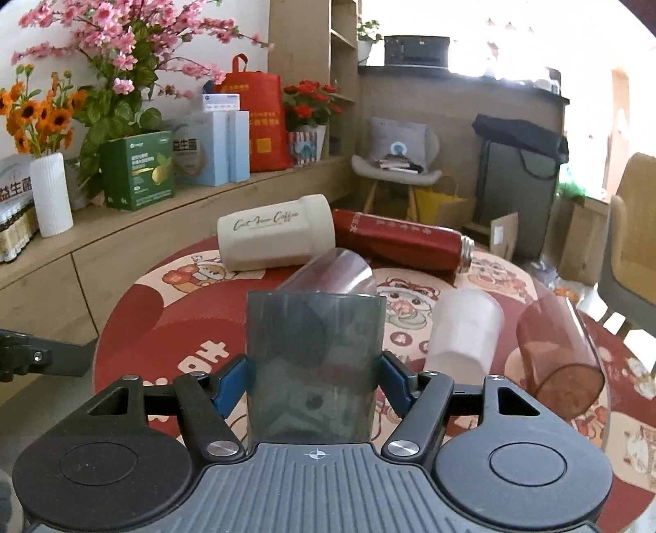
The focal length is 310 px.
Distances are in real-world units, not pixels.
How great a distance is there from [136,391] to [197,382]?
0.02 metres

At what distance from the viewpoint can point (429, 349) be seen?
8.25 inches

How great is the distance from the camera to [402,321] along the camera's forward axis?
29.6 centimetres

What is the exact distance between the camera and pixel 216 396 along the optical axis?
0.300 feet

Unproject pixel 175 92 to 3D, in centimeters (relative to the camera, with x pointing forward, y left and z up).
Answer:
(87.4, 51.9, 71.4)

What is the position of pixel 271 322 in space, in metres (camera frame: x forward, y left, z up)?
(0.113, 0.017, -0.014)

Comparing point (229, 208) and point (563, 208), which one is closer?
point (229, 208)

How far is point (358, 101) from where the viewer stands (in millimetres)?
1707

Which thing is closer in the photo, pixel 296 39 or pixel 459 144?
pixel 296 39

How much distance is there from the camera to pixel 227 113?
0.81 metres

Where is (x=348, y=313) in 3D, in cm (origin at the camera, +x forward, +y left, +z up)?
(11.1, -1.2, -1.0)

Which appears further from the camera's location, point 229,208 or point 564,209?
point 564,209

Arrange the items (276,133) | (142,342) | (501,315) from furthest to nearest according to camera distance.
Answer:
(276,133)
(142,342)
(501,315)

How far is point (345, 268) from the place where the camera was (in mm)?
250

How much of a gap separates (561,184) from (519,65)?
0.78 meters

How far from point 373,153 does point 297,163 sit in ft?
1.84

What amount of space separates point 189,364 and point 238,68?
1.11 m

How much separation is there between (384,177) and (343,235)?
1100 millimetres

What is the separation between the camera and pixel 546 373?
164mm

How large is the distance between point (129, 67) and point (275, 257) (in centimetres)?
51.5

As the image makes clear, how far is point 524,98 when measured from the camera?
48.25 inches

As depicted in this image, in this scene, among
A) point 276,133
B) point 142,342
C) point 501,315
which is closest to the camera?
point 501,315

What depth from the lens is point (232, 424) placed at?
0.601 feet
